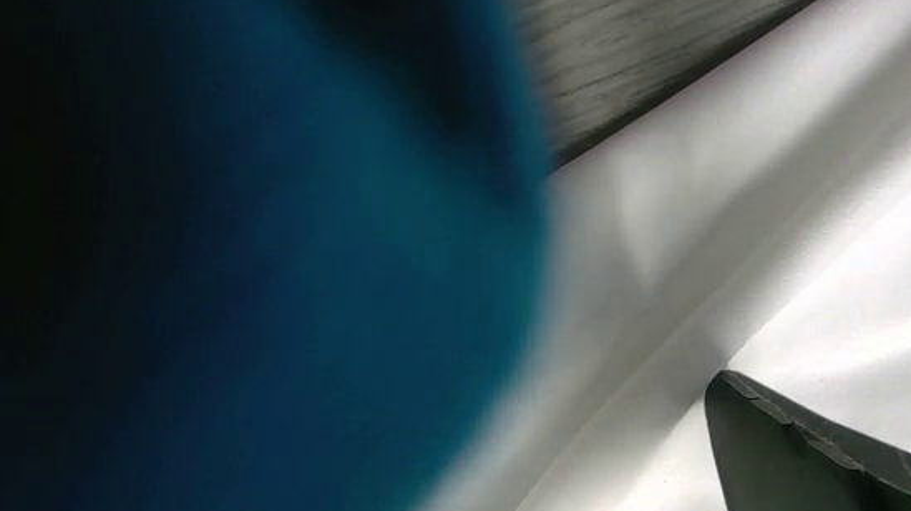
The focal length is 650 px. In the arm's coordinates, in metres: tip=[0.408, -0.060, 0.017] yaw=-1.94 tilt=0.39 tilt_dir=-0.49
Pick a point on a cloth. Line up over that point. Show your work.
Cloth: pixel (827, 223)
Going straight down, the gripper lands at: (517, 368)
Error right in the picture ≈ 0.065 m
Error up in the picture ≈ 0.037 m
Picture right, in the arm's axes = (cos(yaw), sin(yaw)) = (cos(-1.94), sin(-1.94)) = (-0.361, -0.933)
Picture up, in the arm's axes = (-sin(yaw), cos(yaw)) = (0.933, -0.361)
Move = error right × picture right + error up × picture up = 0.065 × (-0.361, -0.933) + 0.037 × (0.933, -0.361) = (0.011, -0.074) m
Goal = tip + move = (0.408, -0.060) + (0.011, -0.074) = (0.419, -0.134) m
Length of the move = √(0.011² + (-0.074)²) = 0.075 m
Lined up before moving (within 0.02 m)? 0.075 ≥ 0.02, so no
